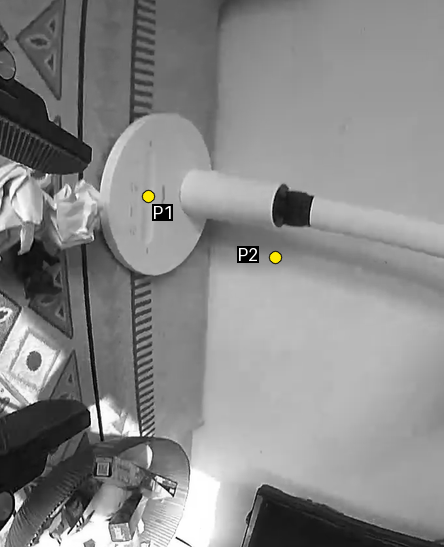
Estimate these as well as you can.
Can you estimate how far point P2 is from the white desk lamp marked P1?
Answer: The Euclidean distance from the white desk lamp marked P1 to point P2 measures 16.7 centimeters.
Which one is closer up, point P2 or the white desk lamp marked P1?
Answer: Of the two, point P2 and the white desk lamp marked P1, the one nearest the camera is the white desk lamp marked P1.
